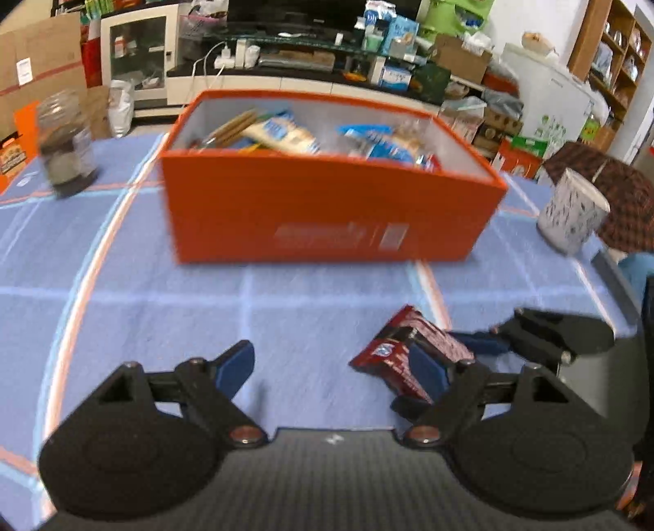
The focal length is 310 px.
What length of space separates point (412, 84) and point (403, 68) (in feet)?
0.32

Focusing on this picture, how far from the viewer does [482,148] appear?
1.51 metres

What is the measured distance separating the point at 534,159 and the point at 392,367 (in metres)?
1.79

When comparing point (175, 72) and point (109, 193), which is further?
point (175, 72)

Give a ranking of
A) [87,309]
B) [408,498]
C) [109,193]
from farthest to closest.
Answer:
[109,193] > [87,309] > [408,498]

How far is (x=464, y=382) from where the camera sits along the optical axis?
8.3cm

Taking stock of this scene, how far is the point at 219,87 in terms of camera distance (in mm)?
1159

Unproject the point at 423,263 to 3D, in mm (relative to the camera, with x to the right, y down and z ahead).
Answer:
(85, -8, 295)

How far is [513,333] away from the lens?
0.19 meters

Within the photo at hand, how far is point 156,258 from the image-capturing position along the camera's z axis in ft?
0.77

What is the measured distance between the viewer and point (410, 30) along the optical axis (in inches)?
44.68

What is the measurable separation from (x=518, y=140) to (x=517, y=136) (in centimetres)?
2.1

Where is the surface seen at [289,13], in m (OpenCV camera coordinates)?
(-0.251, -1.357, 1.153)

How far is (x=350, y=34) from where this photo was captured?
119.0 cm

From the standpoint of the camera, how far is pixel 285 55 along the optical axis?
120.6 cm

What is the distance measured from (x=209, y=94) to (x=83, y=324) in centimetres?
26.1

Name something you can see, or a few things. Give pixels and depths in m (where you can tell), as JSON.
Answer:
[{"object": "open orange cardboard box", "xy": [327, 196], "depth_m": 0.211}, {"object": "white patterned cup", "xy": [572, 213], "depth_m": 0.336}, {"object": "tabletop", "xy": [143, 310], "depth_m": 0.200}, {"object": "dark red foil snack packet", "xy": [392, 347], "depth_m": 0.198}, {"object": "glass jar", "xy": [68, 143]}]

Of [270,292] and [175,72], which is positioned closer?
[270,292]
